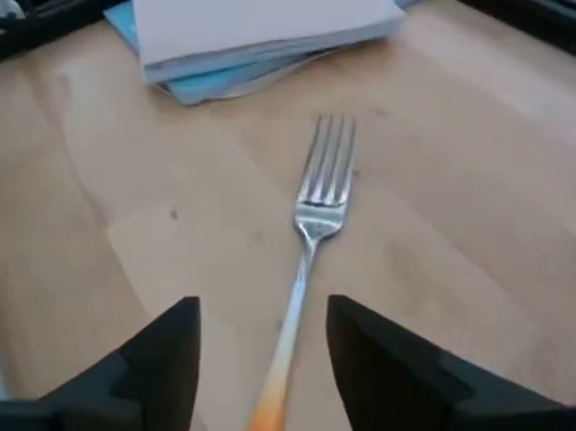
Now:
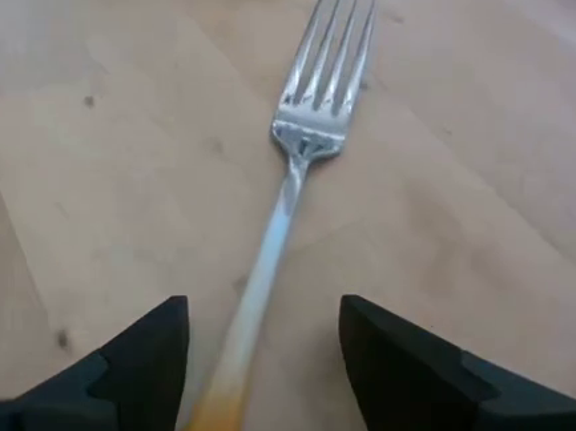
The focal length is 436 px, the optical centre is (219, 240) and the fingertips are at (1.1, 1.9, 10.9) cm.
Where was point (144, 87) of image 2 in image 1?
[206, 199]
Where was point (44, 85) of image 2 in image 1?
[144, 206]
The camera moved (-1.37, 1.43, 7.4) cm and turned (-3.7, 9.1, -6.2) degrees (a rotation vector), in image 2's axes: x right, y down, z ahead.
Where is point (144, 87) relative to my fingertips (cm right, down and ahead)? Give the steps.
Match in image 1: (206, 199)
Lens distortion: small
Corrected for the turn = (206, 199) rotated by (3.7, -9.1, 6.2) degrees = (142, 164)
Disparity in y = 164 - 87 = 77 px
Pixels from centre = 164 - 240 = -76 px
Depth = (focal length × move down - pixels from centre × move ahead) / disparity = (436 × 1.43 - (-76) × 7.4) / 77 = (623.48 - (-562.4)) / 77 = 1185.88 / 77 = 15.4 cm
Right of the camera = (x - centre x) × depth / focal length = (144 - 219) × 15.4 / 436 = -2.6 cm
Down from the camera = (y - centre y) × depth / focal length = (87 - 240) × 15.4 / 436 = -5.4 cm
From the fingertips = (right, down, depth) - fingertips = (-2.6, -5.4, 15.4) - (1.1, 1.9, 10.9) = (-3.7, -7.3, 4.5) cm
Would closing now pinch that exact spot? no
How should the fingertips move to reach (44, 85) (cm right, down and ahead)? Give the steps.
Match in image 1: (144, 206)
Lens distortion: small
Corrected for the turn = (144, 206) rotated by (3.7, -9.1, 6.2) degrees = (75, 163)
Disparity in y = 163 - 85 = 78 px
Pixels from centre = 163 - 240 = -77 px
Depth = (focal length × move down - pixels from centre × move ahead) / disparity = (436 × 1.43 - (-77) × 7.4) / 78 = (623.48 - (-569.8)) / 78 = 1193.28 / 78 = 15.3 cm
Right of the camera = (x - centre x) × depth / focal length = (44 - 219) × 15.3 / 436 = -6.1 cm
Down from the camera = (y - centre y) × depth / focal length = (85 - 240) × 15.3 / 436 = -5.4 cm
From the fingertips = (right, down, depth) - fingertips = (-6.1, -5.4, 15.3) - (1.1, 1.9, 10.9) = (-7.2, -7.3, 4.4) cm
Would closing now pinch that exact spot? no
